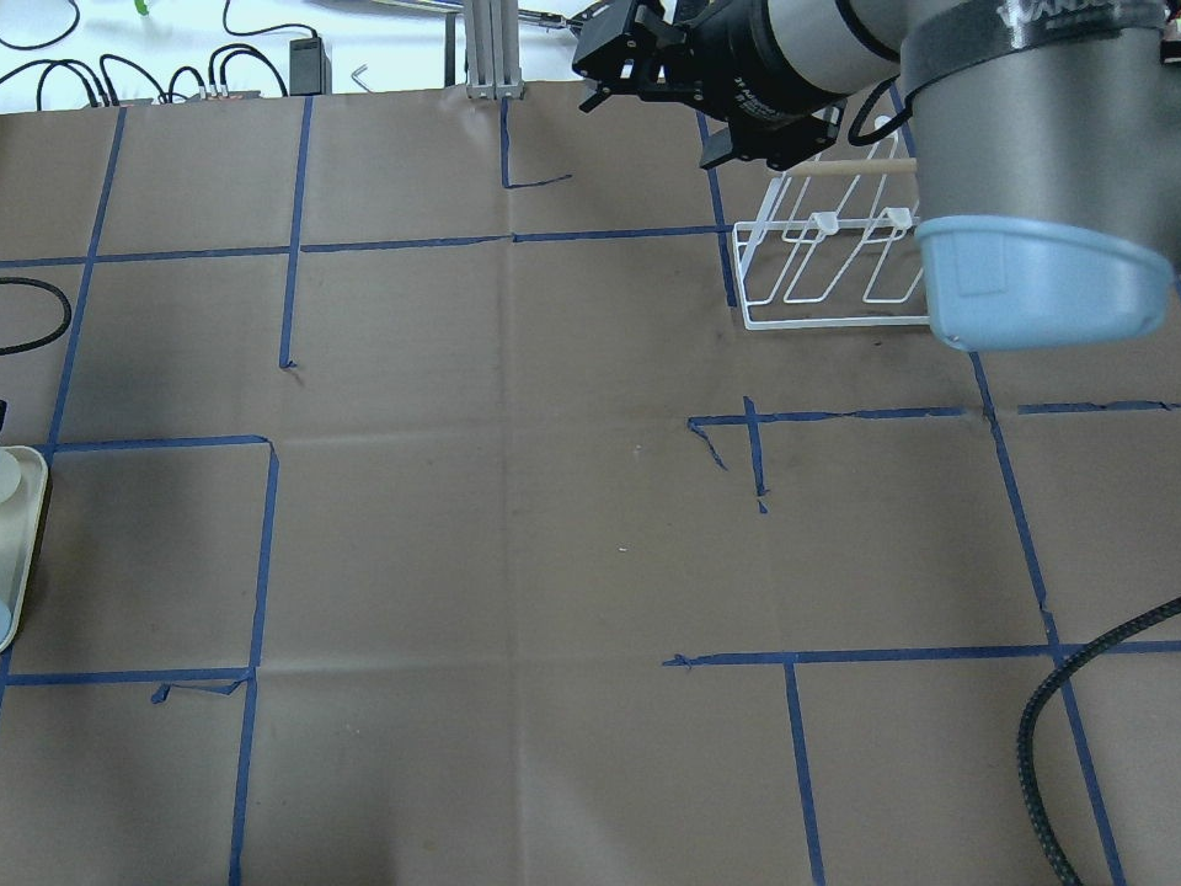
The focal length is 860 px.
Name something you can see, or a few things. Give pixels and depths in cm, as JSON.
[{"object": "black power adapter", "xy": [311, 70], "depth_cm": 119.4}, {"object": "aluminium frame post", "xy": [493, 39], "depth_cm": 99.1}]
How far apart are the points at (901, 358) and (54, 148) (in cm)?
103.7
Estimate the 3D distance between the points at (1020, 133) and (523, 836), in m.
0.64
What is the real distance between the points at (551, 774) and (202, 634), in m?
0.35
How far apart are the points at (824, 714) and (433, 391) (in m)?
0.48
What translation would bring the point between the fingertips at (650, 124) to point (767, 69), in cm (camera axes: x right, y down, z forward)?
2.5, 3.3, -15.8
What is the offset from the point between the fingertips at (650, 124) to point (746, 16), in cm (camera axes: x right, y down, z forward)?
1.3, 1.1, -16.4
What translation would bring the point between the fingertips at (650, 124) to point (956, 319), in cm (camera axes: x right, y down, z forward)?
6.5, 16.1, -24.7
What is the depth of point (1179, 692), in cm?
74.5
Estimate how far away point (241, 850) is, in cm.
73.6
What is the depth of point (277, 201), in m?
1.03
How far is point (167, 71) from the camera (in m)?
1.22
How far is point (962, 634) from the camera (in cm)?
77.6
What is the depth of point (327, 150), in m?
1.05
